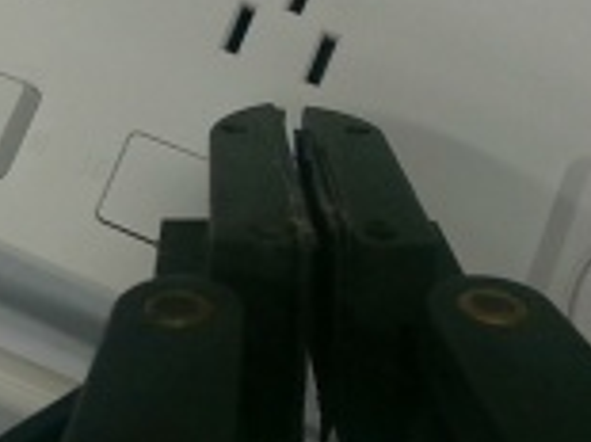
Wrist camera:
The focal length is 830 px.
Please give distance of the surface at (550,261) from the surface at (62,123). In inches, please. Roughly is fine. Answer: 3 in
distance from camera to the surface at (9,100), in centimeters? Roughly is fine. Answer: 11 cm
